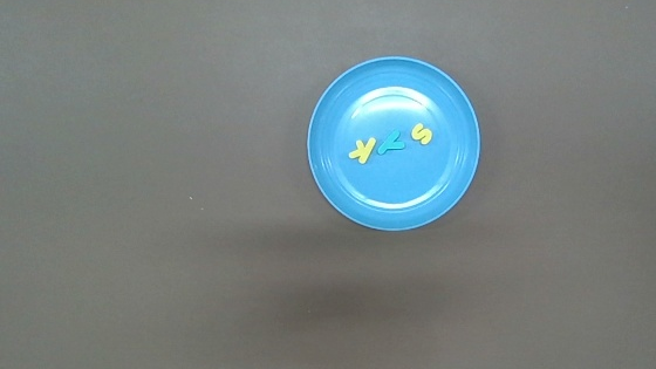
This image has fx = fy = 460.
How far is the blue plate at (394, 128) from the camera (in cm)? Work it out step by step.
Real size ≈ 19.7 cm
Edge pixels: (394, 57), (394, 230)
Apparent size = 230 - 57 = 173 px
Depth = focal length * real size / apparent size = 460 * 19.7 / 173 = 52.4 cm
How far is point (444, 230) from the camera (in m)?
0.565
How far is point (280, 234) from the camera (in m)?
0.559
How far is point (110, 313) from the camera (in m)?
0.570
